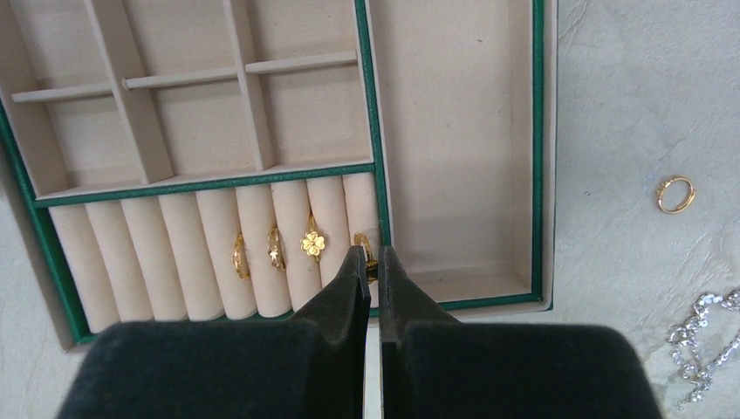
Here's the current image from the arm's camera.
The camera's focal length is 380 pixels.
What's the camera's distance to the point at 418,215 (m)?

0.177 m.

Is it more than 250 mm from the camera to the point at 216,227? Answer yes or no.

No.

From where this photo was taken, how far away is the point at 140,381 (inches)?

1.2 in.

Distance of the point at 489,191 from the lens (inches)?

6.9 in.

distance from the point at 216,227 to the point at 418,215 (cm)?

9.0 cm.

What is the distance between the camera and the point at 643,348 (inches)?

9.6 in.

